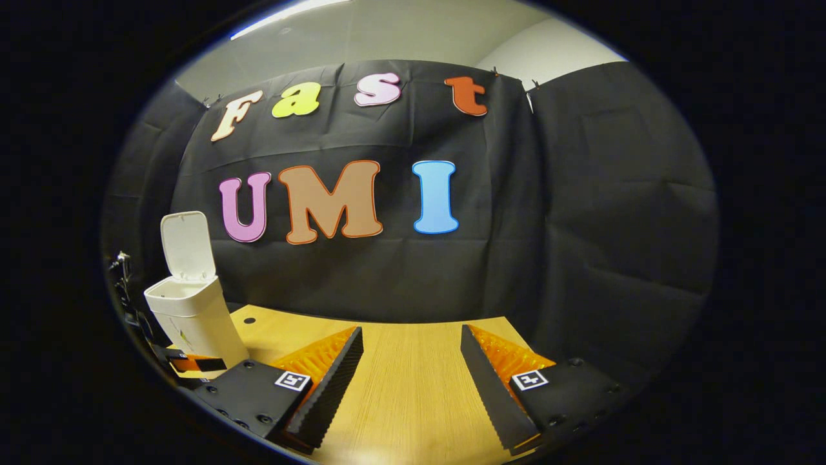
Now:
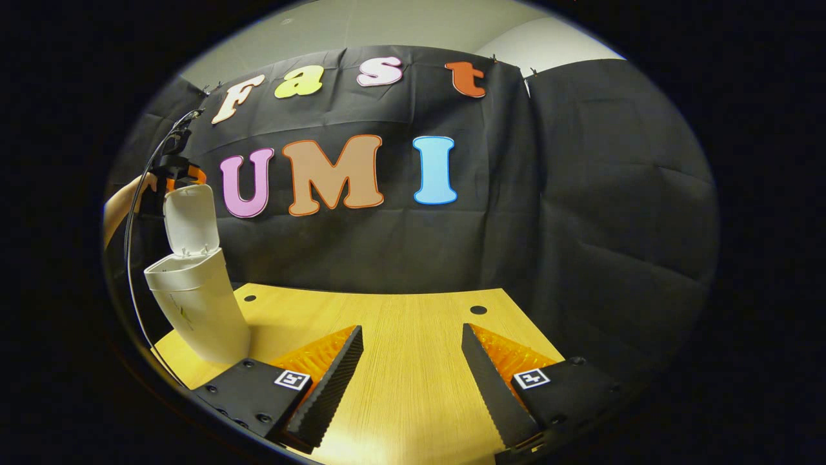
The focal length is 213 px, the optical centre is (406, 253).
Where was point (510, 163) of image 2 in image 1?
[514, 186]
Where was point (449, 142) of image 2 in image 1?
[450, 166]
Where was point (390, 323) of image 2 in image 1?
[387, 356]
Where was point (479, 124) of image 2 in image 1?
[480, 146]
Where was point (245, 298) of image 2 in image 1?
[244, 320]
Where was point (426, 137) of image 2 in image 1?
[426, 162]
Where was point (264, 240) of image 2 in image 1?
[263, 266]
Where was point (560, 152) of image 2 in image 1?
[565, 172]
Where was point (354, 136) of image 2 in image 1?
[351, 162]
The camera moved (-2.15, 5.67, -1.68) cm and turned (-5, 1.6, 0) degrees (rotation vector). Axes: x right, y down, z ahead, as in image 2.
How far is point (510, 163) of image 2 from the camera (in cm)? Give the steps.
Match in image 1: (514, 186)
Lens distortion: too large to triangulate
Estimated depth ≈ 71.7 cm
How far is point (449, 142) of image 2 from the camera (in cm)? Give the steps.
Match in image 1: (450, 166)
Lens distortion: too large to triangulate
Estimated depth ≈ 68.0 cm
